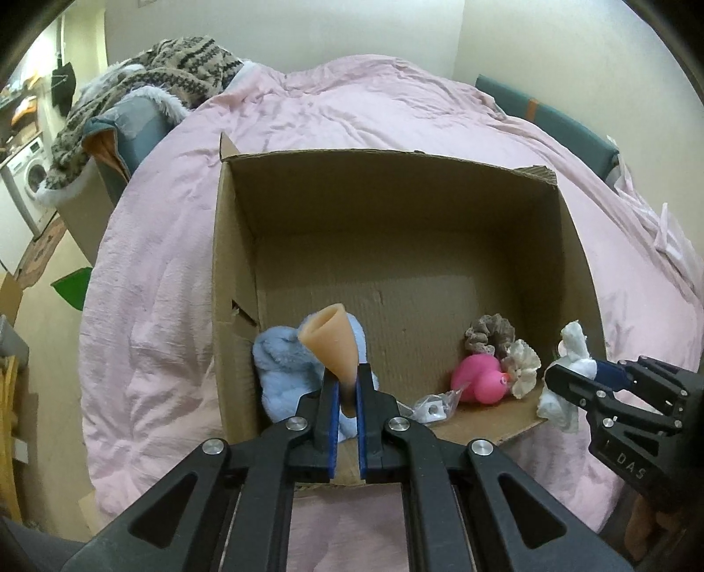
How far is the light blue plush located at (281, 369) from me, looking through this camera? -> approx. 16.0 cm
What depth would a depth sensor at the camera report for the pink duvet located at (154, 308)? -> approx. 22.9 cm
I need to know which of the point at (428, 159) and the pink rubber duck located at (479, 378) is farther from the camera. -> the pink rubber duck located at (479, 378)
Which of these two is further from the camera: the brown scrunchie located at (490, 331), the open cardboard box located at (396, 175)? -> the brown scrunchie
Depth of the cream scrunchie located at (523, 363) from the viewer? -> approx. 18.0 cm
Please estimate how far the cream scrunchie located at (523, 363) lies from the pink rubber duck located at (479, 378). -> approx. 3.9 cm
distance from camera to the peach soft cone located at (331, 340)? -> approx. 10.2 cm
What's the camera's distance to the point at (428, 214)? -> approx. 23.1 cm
